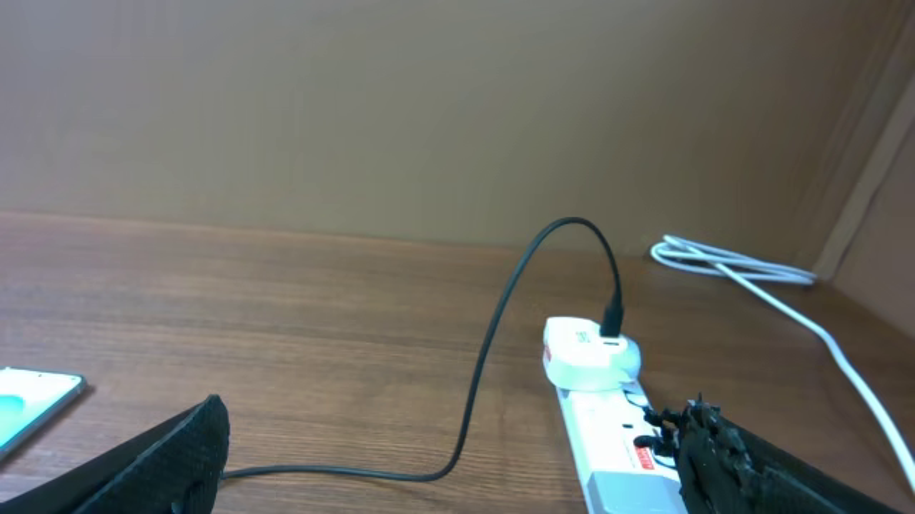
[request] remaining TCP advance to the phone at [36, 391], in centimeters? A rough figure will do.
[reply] It's 18 centimeters.
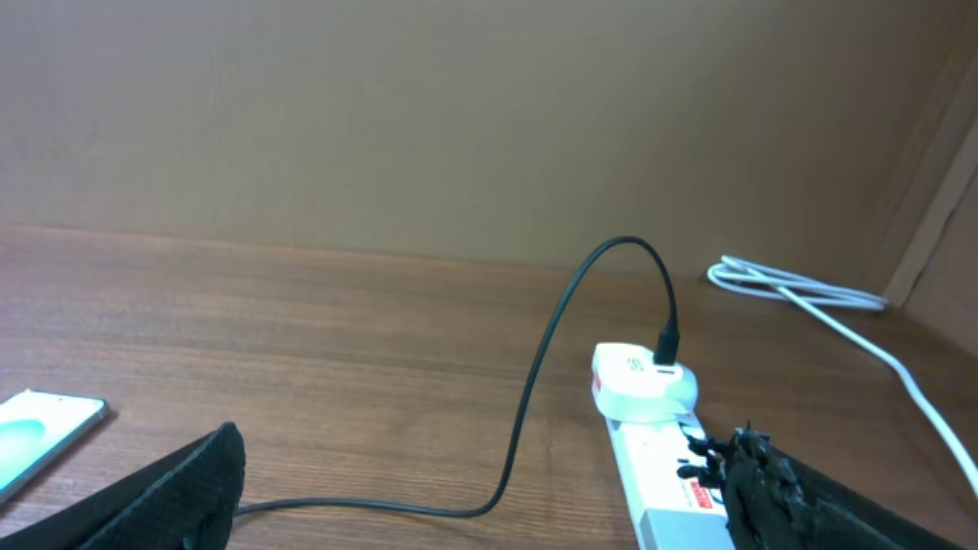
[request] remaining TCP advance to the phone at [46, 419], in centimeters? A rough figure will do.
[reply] It's 18 centimeters.
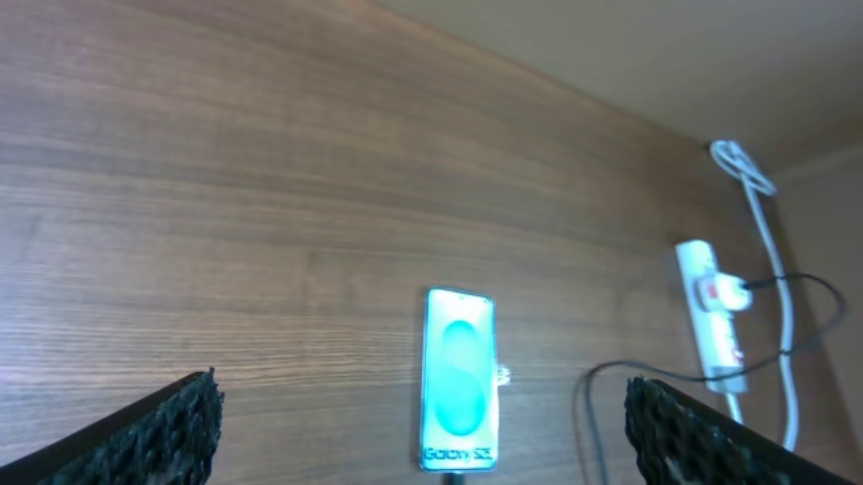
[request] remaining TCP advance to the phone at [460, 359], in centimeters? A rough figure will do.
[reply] It's 22 centimeters.
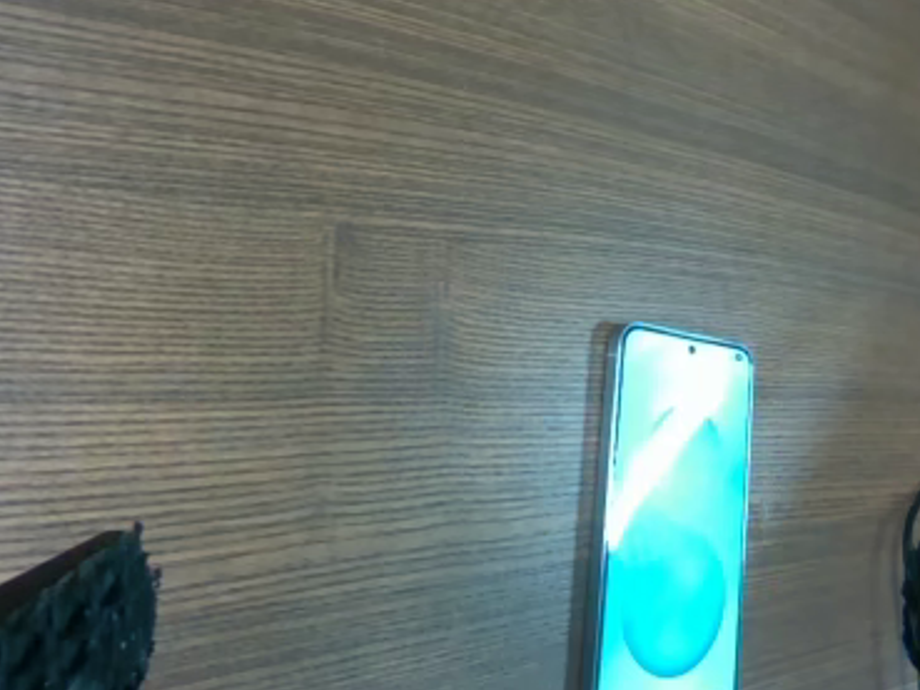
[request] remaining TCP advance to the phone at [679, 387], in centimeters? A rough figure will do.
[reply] It's 18 centimeters.
